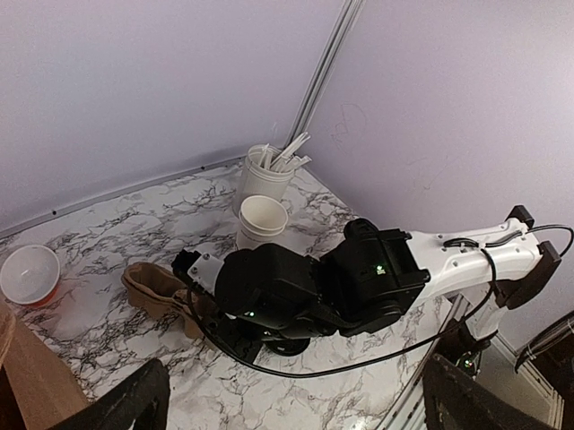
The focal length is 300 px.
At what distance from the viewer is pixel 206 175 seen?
76.7cm

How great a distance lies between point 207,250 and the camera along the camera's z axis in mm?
602

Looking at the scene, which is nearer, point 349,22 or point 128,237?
point 128,237

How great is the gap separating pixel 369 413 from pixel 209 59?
0.773 metres

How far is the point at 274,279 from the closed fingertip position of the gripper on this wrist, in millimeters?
129

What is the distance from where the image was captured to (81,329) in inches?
15.39

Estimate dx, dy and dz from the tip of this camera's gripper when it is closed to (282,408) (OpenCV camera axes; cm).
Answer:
(-1.8, 24.8, 33.2)

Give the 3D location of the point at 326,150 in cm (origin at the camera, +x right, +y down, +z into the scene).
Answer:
(11.0, -22.8, 95.4)

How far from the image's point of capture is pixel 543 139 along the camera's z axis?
0.515 metres

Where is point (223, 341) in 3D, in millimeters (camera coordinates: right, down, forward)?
(-75, 131, 306)

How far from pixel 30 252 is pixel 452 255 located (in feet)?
2.044

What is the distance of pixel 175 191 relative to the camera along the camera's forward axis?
68.8cm

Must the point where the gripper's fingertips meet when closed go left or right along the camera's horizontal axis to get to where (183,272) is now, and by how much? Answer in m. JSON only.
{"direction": "left", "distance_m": 0.121}

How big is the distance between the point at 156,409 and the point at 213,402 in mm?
389

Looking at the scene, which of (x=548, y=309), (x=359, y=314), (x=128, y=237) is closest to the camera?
(x=359, y=314)

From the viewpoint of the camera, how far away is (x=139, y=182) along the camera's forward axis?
2.199 feet

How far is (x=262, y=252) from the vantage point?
241mm

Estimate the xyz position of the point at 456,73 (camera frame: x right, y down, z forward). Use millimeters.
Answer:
(401, -363, 609)

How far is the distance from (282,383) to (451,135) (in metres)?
0.678

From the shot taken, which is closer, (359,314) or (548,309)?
(359,314)

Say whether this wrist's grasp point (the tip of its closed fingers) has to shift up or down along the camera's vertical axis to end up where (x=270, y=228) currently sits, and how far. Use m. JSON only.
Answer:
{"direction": "up", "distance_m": 0.039}

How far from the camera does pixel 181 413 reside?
366mm

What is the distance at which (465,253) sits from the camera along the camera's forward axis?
272 mm

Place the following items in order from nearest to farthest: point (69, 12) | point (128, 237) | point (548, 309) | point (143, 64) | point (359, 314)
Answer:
point (359, 314)
point (69, 12)
point (143, 64)
point (128, 237)
point (548, 309)

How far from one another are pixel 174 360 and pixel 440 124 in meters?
0.781

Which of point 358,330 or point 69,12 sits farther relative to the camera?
point 69,12

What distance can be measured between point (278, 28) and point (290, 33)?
4.7 centimetres
